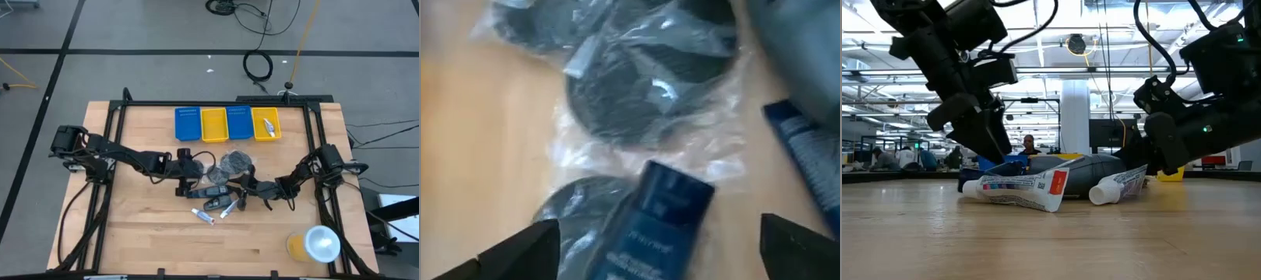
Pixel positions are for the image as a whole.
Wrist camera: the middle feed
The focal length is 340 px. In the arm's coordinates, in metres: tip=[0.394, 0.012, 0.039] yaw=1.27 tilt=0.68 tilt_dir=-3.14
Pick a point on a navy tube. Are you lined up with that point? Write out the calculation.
Navy tube: at (640, 257)
Where the gripper would land if lowered vertically: (667, 234)
Offset right in the picture ≈ -0.011 m
Offset up in the picture ≈ -0.009 m
Picture right, in the arm's axes = (cos(yaw), sin(yaw)) = (cos(1.27), sin(1.27)) = (0.296, 0.955)
Picture up, in the arm's axes = (-sin(yaw), cos(yaw)) = (-0.955, 0.296)
Move = offset right * picture right + offset up * picture up = -0.011 * (0.296, 0.955) + (-0.009) * (-0.955, 0.296) = (0.005, -0.013) m
Target = tip + move = (0.394, 0.012) + (0.005, -0.013) = (0.399, -0.001) m
Length of the move = sqrt(0.005^2 + (-0.013)^2) = 0.014 m
Lined up (within 0.02 m)? 0.014 < 0.02, so yes
